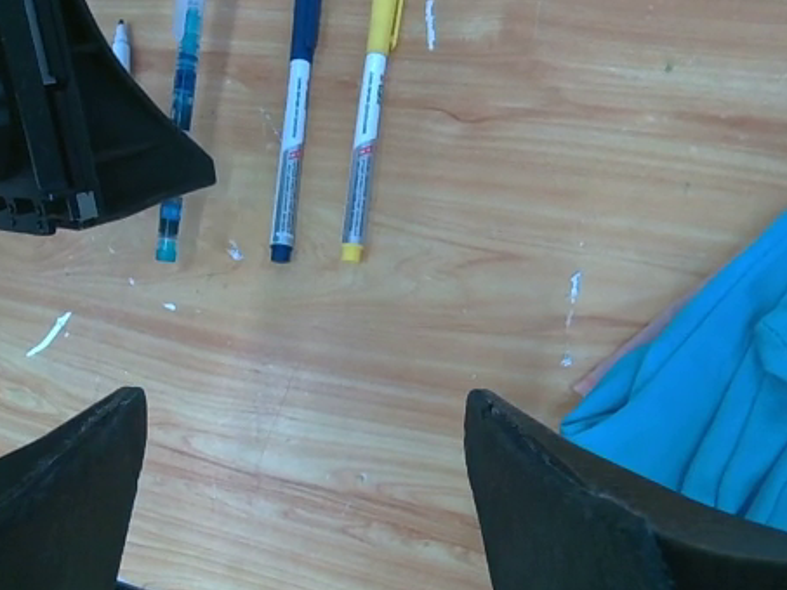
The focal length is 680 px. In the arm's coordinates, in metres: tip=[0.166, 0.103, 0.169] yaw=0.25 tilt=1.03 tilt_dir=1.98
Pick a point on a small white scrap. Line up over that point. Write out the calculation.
Small white scrap: at (65, 318)
Where the gripper would land: (388, 408)
Offset right in the picture ≈ -0.171 m
Offset up in the picture ≈ 0.048 m
Picture right, in the arm's axes = (cos(yaw), sin(yaw)) = (cos(0.25), sin(0.25)) = (0.969, 0.247)
Picture up, in the arm's axes = (-sin(yaw), cos(yaw)) = (-0.247, 0.969)
Move = offset right × picture right + offset up × picture up = -0.171 × (0.969, 0.247) + 0.048 × (-0.247, 0.969) = (-0.178, 0.004) m
Goal = tip + move = (0.166, 0.103) + (-0.178, 0.004) = (-0.012, 0.107) m
Distance to move = √((-0.178)² + 0.004²) = 0.178 m
Lined up before moving (within 0.02 m)? 0.178 ≥ 0.02, so no
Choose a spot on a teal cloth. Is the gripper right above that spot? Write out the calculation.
Teal cloth: at (737, 410)
Where the gripper would land: (388, 408)
Offset right in the picture ≈ 0.132 m
Offset up in the picture ≈ -0.002 m
Picture right, in the arm's axes = (cos(yaw), sin(yaw)) = (cos(0.25), sin(0.25)) = (0.969, 0.247)
Picture up, in the arm's axes = (-sin(yaw), cos(yaw)) = (-0.247, 0.969)
Move = offset right × picture right + offset up × picture up = 0.132 × (0.969, 0.247) + (-0.002) × (-0.247, 0.969) = (0.128, 0.031) m
Goal = tip + move = (0.166, 0.103) + (0.128, 0.031) = (0.294, 0.134) m
Distance to move = √(0.128² + 0.031²) = 0.132 m
Lined up (within 0.02 m)? 0.132 ≥ 0.02, so no
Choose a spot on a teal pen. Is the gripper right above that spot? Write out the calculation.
Teal pen: at (188, 7)
Where the gripper would land: (388, 408)
Offset right in the picture ≈ -0.101 m
Offset up in the picture ≈ 0.208 m
Picture right, in the arm's axes = (cos(yaw), sin(yaw)) = (cos(0.25), sin(0.25)) = (0.969, 0.247)
Picture up, in the arm's axes = (-sin(yaw), cos(yaw)) = (-0.247, 0.969)
Move = offset right × picture right + offset up × picture up = -0.101 × (0.969, 0.247) + 0.208 × (-0.247, 0.969) = (-0.149, 0.177) m
Goal = tip + move = (0.166, 0.103) + (-0.149, 0.177) = (0.017, 0.280) m
Distance to move = √((-0.149)² + 0.177²) = 0.231 m
Lined up (within 0.02 m)? 0.231 ≥ 0.02, so no
